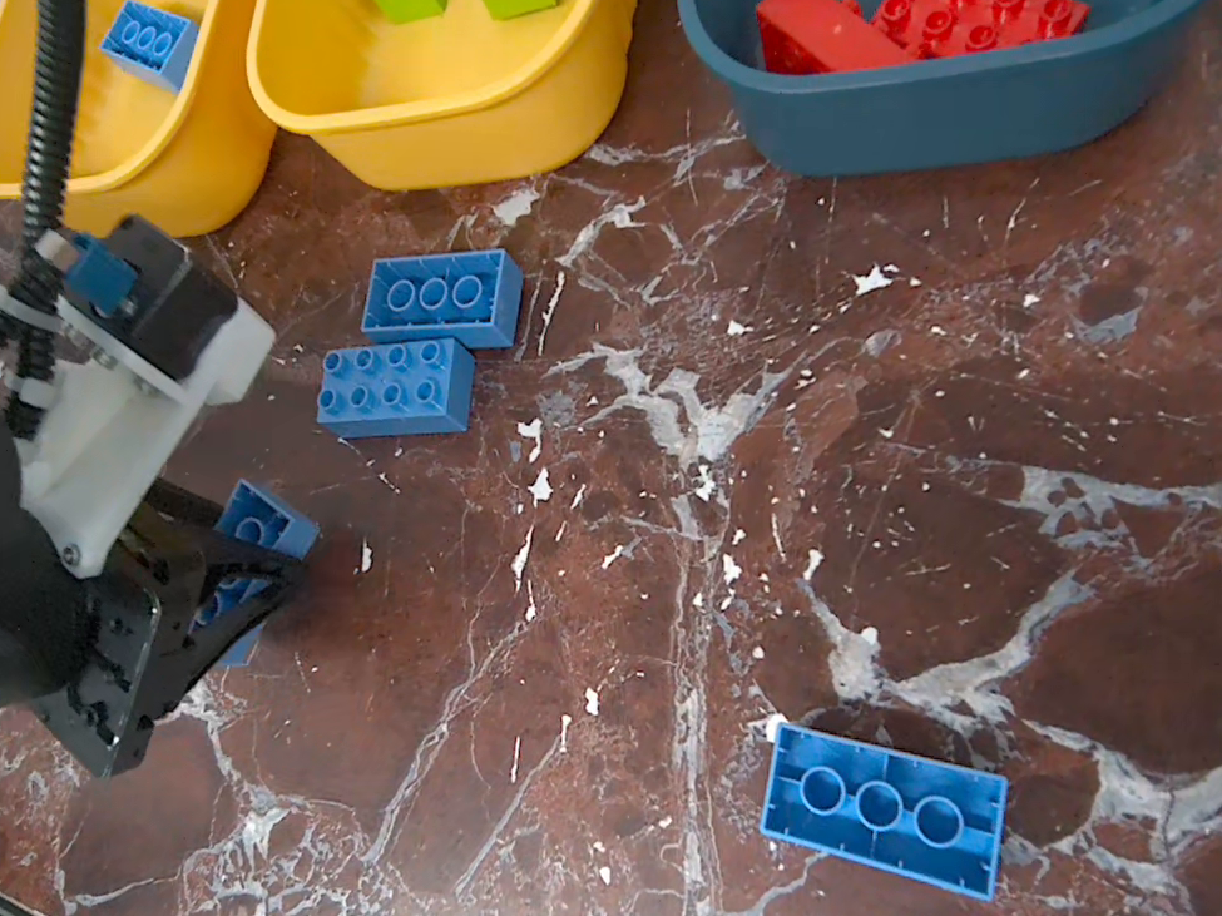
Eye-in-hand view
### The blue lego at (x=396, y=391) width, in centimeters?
Probably around 3.6 cm.

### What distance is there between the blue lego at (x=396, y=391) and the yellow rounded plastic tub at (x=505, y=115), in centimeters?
10.9 cm or so.

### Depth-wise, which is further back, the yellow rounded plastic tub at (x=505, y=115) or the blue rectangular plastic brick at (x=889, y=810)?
It would be the yellow rounded plastic tub.

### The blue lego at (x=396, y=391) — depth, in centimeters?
The depth is 35.1 cm.

